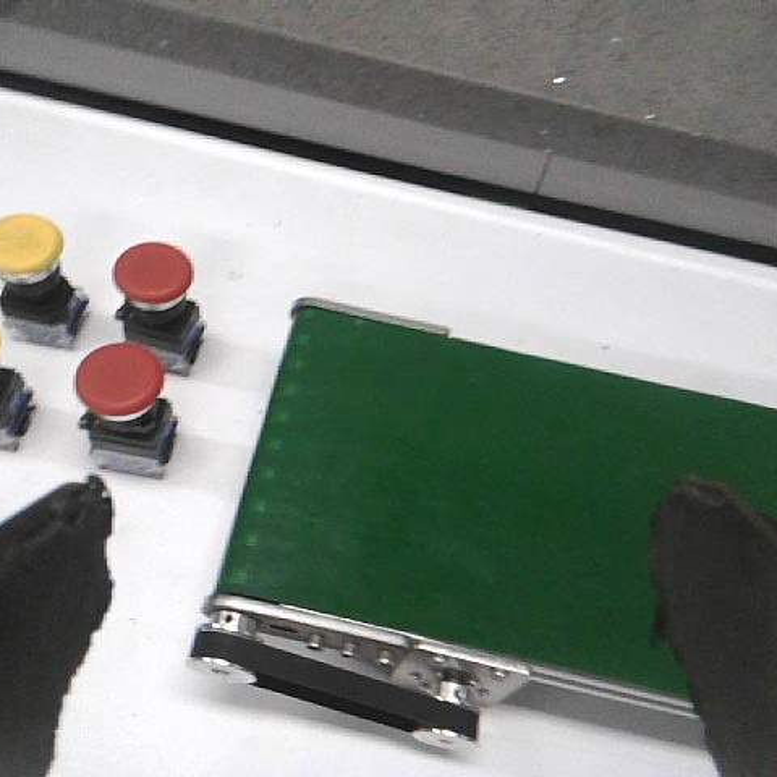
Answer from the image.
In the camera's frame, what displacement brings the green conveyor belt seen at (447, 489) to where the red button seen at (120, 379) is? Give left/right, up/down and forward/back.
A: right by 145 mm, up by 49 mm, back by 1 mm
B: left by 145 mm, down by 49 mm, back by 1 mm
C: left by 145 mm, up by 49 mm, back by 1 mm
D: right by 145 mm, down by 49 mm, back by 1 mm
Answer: C
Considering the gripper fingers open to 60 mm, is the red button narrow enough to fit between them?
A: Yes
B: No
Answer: A
